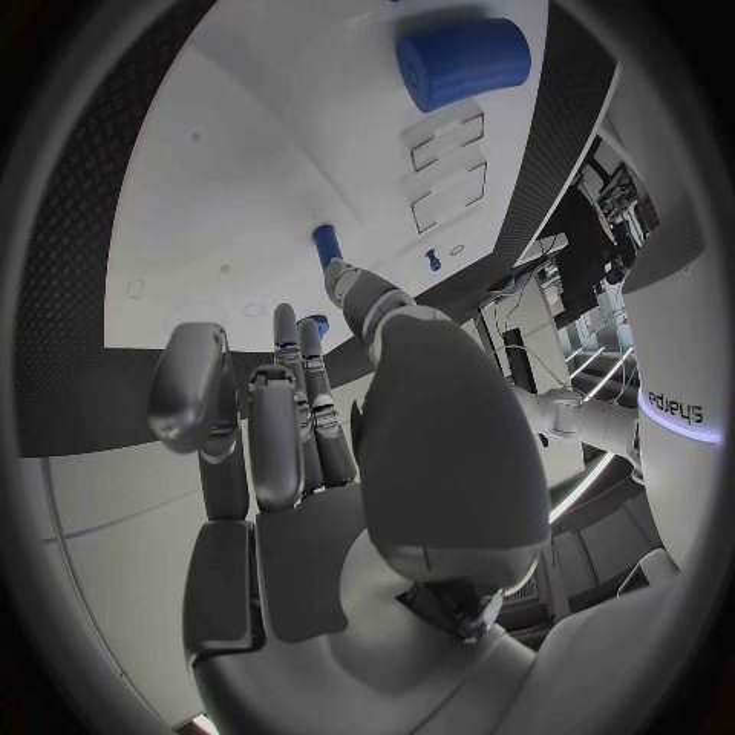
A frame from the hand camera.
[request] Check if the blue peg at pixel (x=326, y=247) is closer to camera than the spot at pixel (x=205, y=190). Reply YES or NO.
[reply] NO.
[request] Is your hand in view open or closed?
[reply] Open
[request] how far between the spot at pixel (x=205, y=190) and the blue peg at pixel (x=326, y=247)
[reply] 8.4 centimeters.
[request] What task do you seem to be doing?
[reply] Handling objects on a tabletop
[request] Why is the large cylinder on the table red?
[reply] The large cylinder on the table is blue, not red.
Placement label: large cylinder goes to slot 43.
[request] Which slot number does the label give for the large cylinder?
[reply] The label gives slot 43 for the large cylinder.
